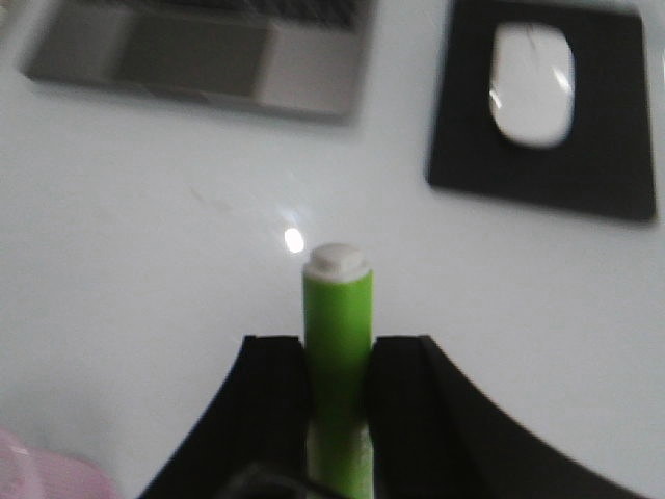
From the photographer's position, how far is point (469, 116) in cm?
42.3

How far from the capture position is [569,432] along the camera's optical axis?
0.311 meters

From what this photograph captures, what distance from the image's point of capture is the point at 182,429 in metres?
0.322

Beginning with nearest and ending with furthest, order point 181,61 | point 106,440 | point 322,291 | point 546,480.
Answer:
point 546,480 → point 322,291 → point 106,440 → point 181,61

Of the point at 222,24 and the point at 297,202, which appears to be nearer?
the point at 297,202

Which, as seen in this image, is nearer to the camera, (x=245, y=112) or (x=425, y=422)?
(x=425, y=422)

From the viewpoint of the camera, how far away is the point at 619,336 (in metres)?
0.336

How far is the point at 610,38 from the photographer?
451 millimetres

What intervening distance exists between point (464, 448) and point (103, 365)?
1.062 feet

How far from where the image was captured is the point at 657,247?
14.31 inches

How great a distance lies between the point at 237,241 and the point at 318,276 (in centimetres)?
29.0

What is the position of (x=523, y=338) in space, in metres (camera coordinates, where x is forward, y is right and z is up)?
(0.339, 0.128, -0.066)

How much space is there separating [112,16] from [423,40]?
29.3cm

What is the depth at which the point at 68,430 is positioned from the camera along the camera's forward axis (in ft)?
1.070

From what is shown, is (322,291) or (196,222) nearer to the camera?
(322,291)

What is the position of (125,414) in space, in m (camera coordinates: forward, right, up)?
(0.329, -0.130, -0.113)

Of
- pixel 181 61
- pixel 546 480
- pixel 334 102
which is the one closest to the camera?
pixel 546 480

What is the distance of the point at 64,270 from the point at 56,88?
0.610 feet

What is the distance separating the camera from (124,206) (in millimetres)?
405

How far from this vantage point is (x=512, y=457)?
0.074 meters

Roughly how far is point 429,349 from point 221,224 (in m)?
0.306

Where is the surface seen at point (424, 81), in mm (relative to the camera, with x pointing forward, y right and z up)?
(447, 83, 135)

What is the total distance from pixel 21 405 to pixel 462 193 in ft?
1.115
